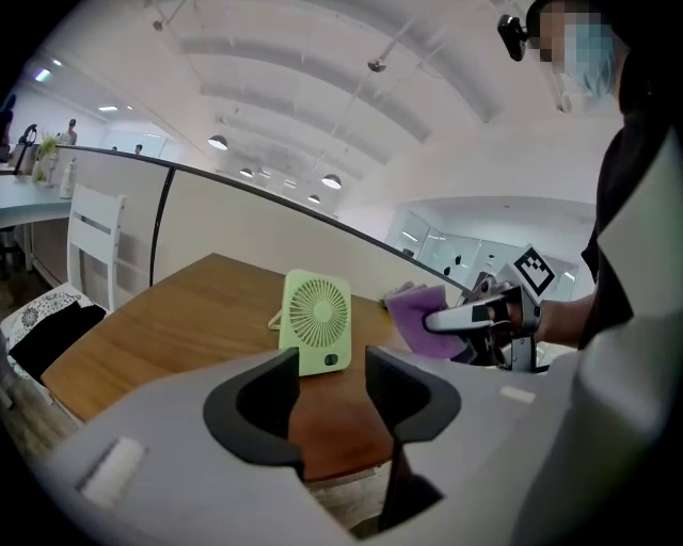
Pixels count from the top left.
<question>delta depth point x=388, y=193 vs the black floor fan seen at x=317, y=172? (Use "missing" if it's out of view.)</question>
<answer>missing</answer>
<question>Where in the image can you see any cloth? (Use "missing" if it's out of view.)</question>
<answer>x=418, y=319</answer>
